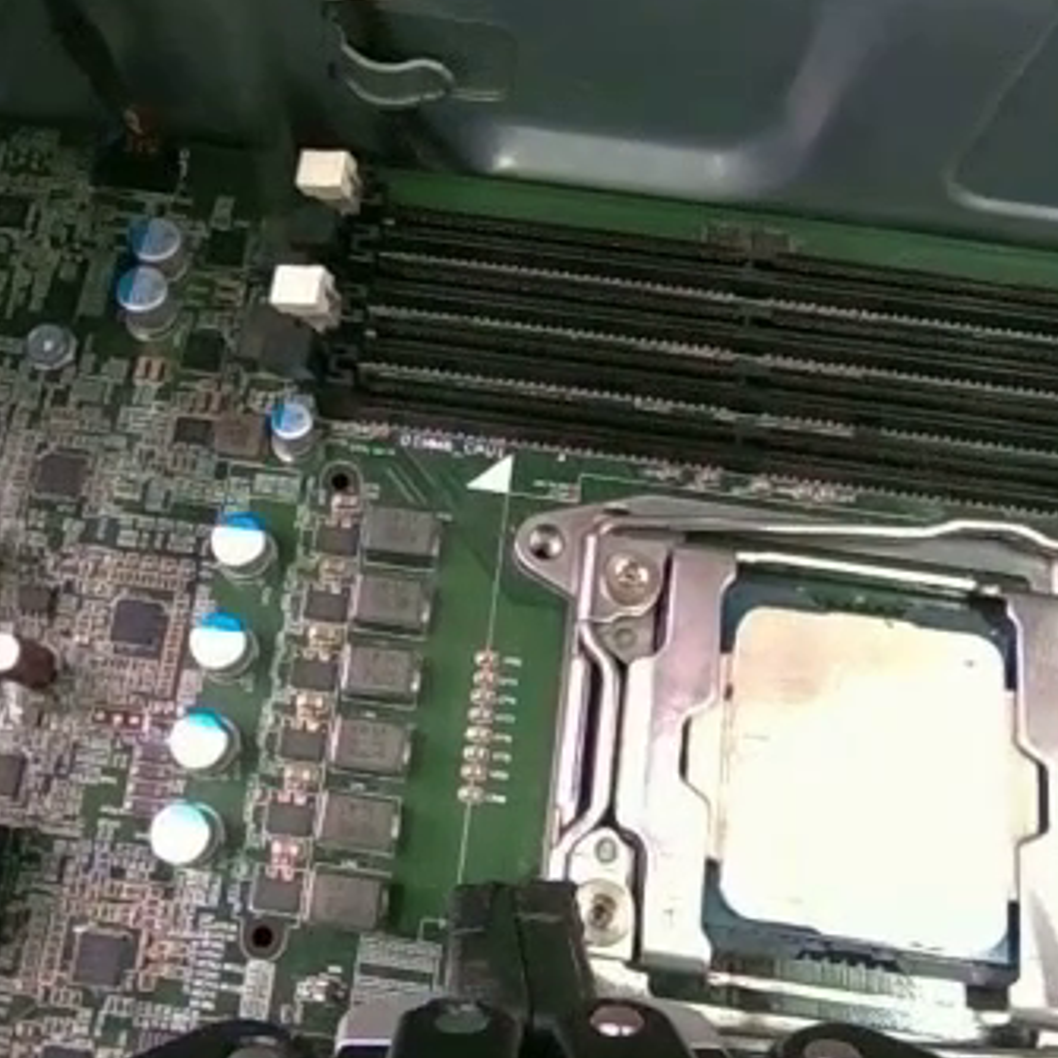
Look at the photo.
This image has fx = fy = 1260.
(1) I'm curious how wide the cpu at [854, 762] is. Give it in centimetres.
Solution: Approximately 4.9 cm.
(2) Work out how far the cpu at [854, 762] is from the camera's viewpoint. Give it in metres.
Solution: I'd say 0.173 m.
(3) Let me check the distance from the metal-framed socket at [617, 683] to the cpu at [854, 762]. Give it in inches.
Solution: Looks like 1.3 in.
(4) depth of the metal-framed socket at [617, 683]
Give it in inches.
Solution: 7.1 in from the camera.
